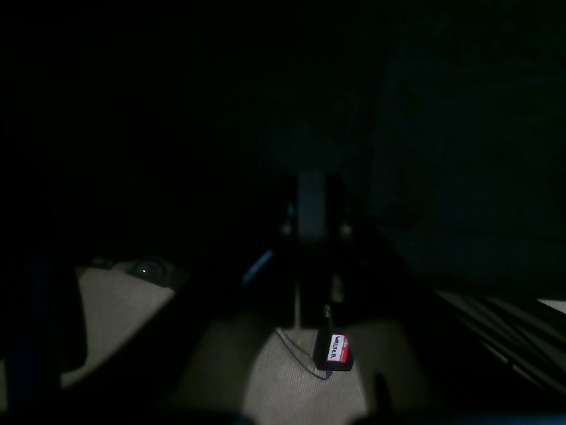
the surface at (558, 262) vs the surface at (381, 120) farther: The surface at (558, 262)
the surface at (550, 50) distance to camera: 132 mm
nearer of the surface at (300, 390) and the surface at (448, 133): The surface at (448, 133)
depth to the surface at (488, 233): 143 mm
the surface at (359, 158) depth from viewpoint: 128 mm
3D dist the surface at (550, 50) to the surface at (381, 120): 74 mm
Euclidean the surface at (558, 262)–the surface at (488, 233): 41 mm
